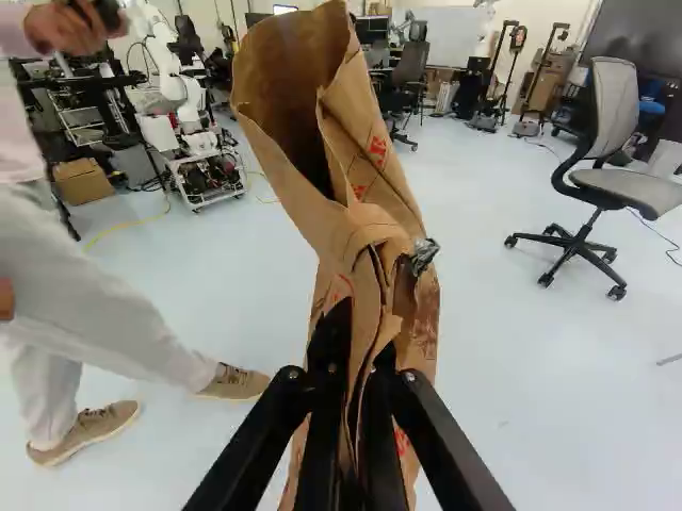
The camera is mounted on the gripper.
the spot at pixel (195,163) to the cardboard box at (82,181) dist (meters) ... 1.101
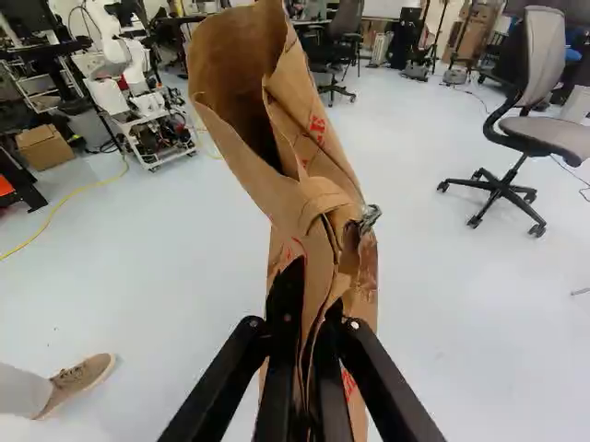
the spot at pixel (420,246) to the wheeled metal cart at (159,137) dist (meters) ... 2.008
